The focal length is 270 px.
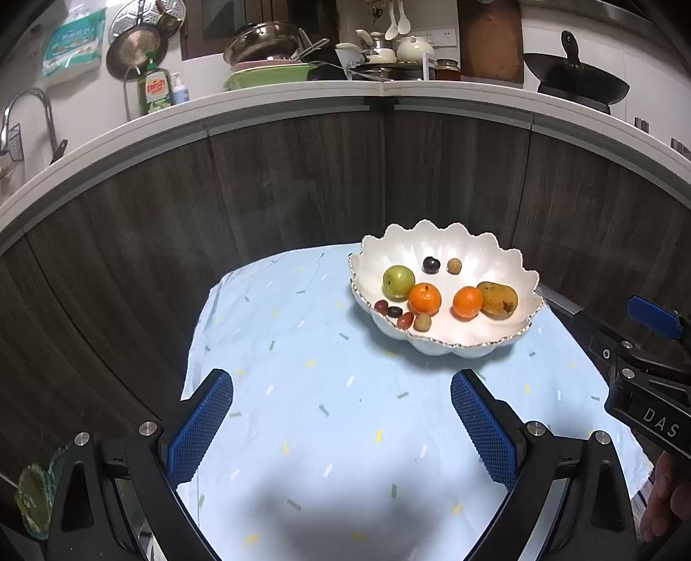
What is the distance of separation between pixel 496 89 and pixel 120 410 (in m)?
1.093

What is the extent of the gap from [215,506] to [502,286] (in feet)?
1.474

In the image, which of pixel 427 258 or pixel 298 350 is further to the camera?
pixel 427 258

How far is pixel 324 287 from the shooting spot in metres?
0.451

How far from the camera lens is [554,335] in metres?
0.317

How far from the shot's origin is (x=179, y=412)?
7.1cm

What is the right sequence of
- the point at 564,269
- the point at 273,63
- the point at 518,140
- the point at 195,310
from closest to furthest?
the point at 518,140 < the point at 564,269 < the point at 195,310 < the point at 273,63

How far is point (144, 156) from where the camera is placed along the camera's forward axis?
1.094 ft

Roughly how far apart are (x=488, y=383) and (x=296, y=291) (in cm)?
32.0

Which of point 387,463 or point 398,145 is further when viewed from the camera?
point 398,145

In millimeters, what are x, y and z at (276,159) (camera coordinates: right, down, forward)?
(-140, -250, 510)

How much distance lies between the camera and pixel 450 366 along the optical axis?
0.312 m

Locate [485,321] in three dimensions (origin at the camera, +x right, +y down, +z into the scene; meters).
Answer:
(0.203, 0.058, 0.356)

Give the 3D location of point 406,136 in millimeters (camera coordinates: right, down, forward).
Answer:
(153, -362, 606)

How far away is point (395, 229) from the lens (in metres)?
0.466

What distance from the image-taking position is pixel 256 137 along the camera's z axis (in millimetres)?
460

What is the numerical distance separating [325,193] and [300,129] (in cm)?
17.0

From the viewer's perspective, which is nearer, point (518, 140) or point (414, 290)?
point (414, 290)

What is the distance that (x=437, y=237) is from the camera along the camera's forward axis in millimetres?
470

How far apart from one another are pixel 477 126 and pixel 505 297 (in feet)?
1.199

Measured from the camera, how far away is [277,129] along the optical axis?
47.8cm

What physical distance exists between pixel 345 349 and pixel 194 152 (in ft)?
1.377

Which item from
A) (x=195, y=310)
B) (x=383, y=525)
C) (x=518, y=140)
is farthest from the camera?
(x=195, y=310)
